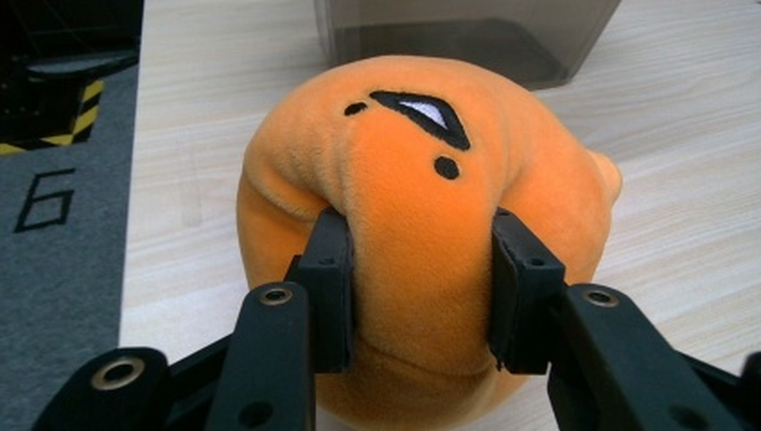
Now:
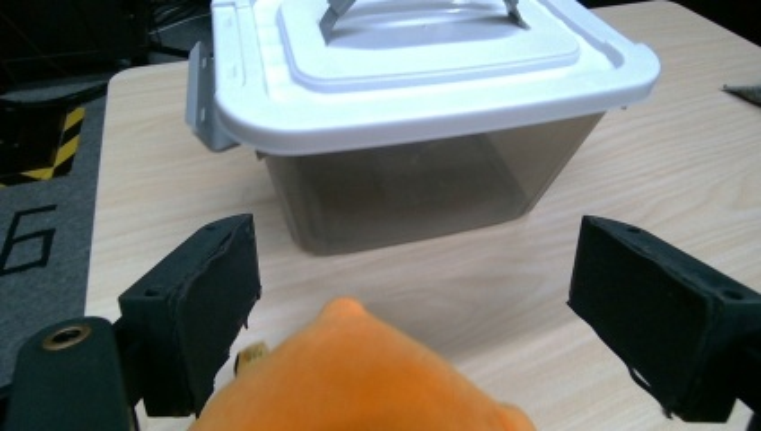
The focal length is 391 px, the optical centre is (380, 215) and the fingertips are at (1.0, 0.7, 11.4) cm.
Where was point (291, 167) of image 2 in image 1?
out of view
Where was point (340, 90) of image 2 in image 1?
out of view
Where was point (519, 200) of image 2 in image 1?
[557, 68]
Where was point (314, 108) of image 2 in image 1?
out of view
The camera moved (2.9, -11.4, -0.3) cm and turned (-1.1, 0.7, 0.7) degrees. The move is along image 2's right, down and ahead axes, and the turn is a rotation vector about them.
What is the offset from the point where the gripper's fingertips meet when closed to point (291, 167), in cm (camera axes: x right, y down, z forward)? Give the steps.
In image 1: out of view, so can't triangulate
Depth by eye ≈ 20.1 cm
Right of the camera = (x − centre x) × depth / focal length = (291 − 380) × 20.1 / 391 = -4.6 cm
Down from the camera = (y − centre y) × depth / focal length = (167 − 215) × 20.1 / 391 = -2.5 cm
From the fingertips = (right, down, depth) − fingertips = (-4.6, -2.5, 20.1) − (1.0, 0.7, 11.4) = (-5.6, -3.2, 8.7) cm
If I closed now, would that point be between the fingertips? no
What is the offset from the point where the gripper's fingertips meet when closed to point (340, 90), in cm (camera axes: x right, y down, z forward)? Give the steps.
In image 1: out of view, so can't triangulate
Depth by eye ≈ 18.5 cm
Right of the camera = (x − centre x) × depth / focal length = (340 − 380) × 18.5 / 391 = -1.9 cm
Down from the camera = (y − centre y) × depth / focal length = (90 − 215) × 18.5 / 391 = -5.9 cm
From the fingertips = (right, down, depth) − fingertips = (-1.9, -5.9, 18.5) − (1.0, 0.7, 11.4) = (-2.9, -6.6, 7.1) cm
If I closed now, would that point be between the fingertips? no
